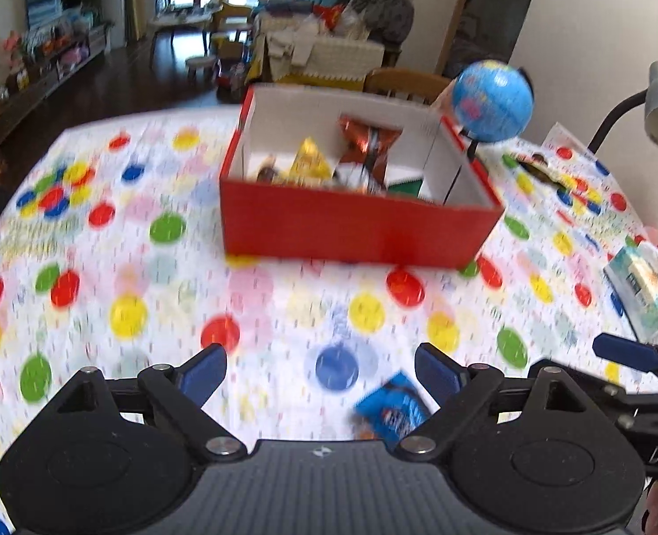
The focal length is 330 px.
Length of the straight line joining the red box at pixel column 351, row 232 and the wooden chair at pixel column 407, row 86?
75.4 cm
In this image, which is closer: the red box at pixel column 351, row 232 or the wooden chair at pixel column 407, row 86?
the red box
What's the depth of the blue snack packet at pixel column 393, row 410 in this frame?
24.1 cm
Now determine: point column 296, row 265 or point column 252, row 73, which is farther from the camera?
point column 252, row 73
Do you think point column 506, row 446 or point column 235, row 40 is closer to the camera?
point column 506, row 446
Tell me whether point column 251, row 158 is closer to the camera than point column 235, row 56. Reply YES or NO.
YES
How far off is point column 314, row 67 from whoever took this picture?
174.1 cm
